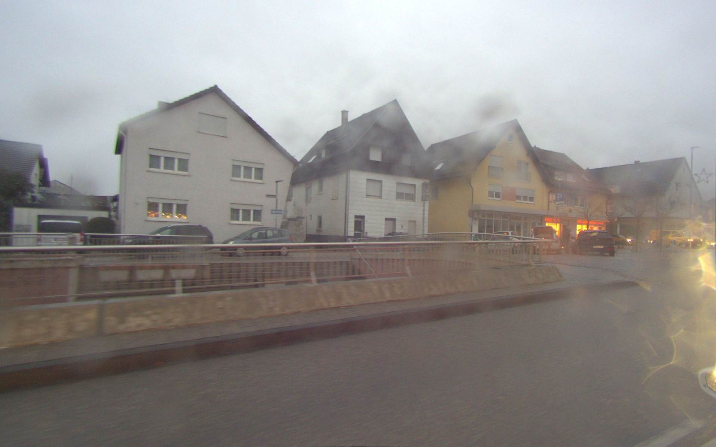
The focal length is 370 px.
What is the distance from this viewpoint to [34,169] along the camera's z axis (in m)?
30.9

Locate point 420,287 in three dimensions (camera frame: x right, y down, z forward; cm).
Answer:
(115, 114, 705)

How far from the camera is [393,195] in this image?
32.6 m

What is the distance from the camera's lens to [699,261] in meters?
16.0

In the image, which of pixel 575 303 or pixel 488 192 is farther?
pixel 488 192

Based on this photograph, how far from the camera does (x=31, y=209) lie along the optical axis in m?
21.9

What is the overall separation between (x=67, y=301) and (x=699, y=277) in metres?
18.8

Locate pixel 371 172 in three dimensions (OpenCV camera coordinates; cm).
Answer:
(93, -442, 3138)

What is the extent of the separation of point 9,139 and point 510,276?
38572 mm

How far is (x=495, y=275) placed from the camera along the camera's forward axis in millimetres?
8305

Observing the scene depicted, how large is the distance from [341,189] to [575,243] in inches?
692

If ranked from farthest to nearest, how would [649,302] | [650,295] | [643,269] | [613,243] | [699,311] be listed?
[613,243], [643,269], [650,295], [649,302], [699,311]

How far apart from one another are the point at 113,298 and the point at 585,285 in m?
13.4

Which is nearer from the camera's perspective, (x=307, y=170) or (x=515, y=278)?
(x=515, y=278)

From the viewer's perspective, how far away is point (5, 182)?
24479mm

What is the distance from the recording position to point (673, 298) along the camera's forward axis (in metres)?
7.92

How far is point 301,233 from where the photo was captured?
37.4 meters

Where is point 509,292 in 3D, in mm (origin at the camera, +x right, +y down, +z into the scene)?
(3036, 1297, 7495)

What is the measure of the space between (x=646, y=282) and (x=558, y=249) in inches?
504

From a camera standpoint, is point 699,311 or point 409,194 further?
point 409,194

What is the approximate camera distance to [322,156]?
110 ft

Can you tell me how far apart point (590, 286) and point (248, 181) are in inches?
831

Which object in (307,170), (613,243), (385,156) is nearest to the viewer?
(613,243)
